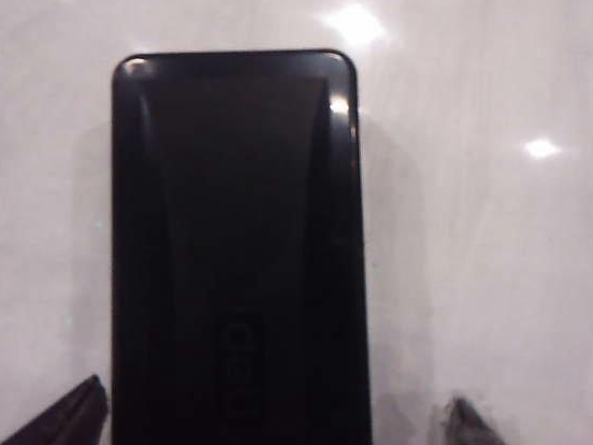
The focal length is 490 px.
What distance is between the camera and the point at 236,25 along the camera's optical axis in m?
0.127

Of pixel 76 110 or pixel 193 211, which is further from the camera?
pixel 76 110

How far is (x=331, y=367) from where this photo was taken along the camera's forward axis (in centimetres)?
9.0

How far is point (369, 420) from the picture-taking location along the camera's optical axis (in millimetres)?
91

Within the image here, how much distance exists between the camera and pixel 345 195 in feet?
0.299

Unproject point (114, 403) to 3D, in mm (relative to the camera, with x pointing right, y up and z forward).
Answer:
(-34, -34, 94)

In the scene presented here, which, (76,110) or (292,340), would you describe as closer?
(292,340)

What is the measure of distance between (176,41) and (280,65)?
1.90 inches

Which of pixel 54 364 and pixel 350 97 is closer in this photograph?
pixel 350 97

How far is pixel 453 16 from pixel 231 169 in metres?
0.074

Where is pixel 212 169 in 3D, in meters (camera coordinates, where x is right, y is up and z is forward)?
(-0.016, 0.010, 0.092)

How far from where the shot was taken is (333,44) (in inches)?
4.92

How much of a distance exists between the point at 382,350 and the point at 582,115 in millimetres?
78

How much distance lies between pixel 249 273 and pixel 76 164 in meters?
0.066

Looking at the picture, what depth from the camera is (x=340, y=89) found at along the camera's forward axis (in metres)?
0.092

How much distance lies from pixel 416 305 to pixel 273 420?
0.049 m

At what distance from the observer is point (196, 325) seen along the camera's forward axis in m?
0.092

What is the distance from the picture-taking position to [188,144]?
3.66 inches

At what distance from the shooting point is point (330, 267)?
91mm

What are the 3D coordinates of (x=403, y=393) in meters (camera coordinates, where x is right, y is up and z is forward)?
(0.027, -0.042, 0.121)
